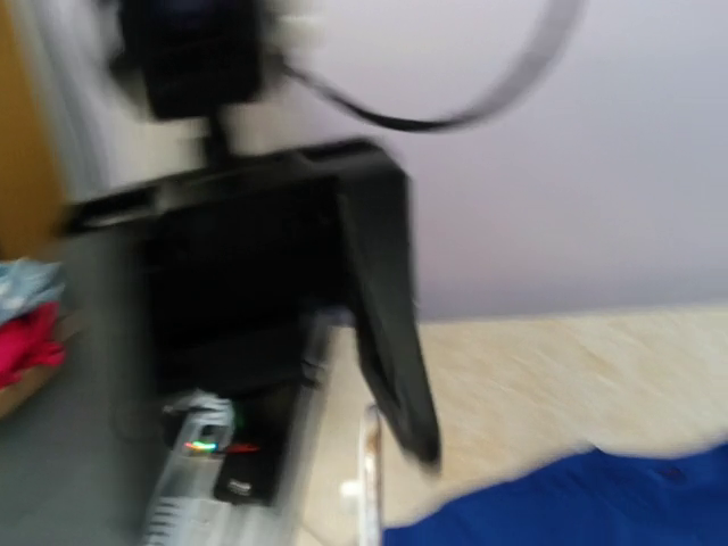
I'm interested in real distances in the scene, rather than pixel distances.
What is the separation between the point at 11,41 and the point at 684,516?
56.86 inches

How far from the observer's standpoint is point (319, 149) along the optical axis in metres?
0.179

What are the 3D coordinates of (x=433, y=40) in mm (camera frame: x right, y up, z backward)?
(78, 241, -575)

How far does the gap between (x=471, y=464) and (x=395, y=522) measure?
9.3 centimetres

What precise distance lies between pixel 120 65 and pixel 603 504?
482 mm

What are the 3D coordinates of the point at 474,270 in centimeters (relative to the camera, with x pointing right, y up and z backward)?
(14.6, 0.4, -71.8)

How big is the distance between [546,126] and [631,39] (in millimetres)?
131

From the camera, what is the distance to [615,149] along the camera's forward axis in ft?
2.027

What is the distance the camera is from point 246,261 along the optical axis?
16.6 centimetres

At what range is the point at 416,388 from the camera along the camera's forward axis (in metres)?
0.149

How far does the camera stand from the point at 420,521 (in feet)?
1.539

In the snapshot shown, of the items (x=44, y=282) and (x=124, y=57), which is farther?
(x=44, y=282)

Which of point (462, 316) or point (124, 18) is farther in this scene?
point (462, 316)

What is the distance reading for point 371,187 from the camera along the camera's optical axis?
0.153 metres

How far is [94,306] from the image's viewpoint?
14.7 cm

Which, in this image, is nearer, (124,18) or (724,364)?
(124,18)

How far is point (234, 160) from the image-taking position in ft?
0.636

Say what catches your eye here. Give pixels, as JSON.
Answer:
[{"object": "brooch", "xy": [370, 471]}]
